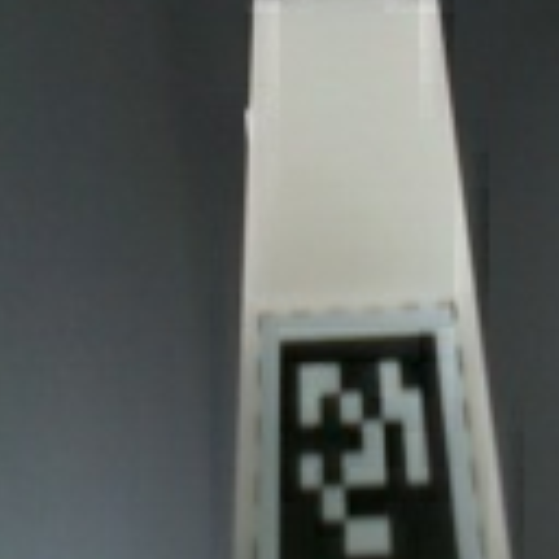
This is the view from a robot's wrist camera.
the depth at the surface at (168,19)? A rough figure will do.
21 cm.
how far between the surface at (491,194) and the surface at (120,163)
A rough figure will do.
11 cm.
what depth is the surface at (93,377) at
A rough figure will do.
23 cm.
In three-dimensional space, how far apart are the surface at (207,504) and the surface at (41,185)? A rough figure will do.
8 cm.
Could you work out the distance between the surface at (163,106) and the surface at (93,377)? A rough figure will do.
6 cm.
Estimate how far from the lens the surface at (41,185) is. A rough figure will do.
22 cm.
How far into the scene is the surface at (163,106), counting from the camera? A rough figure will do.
21 cm.
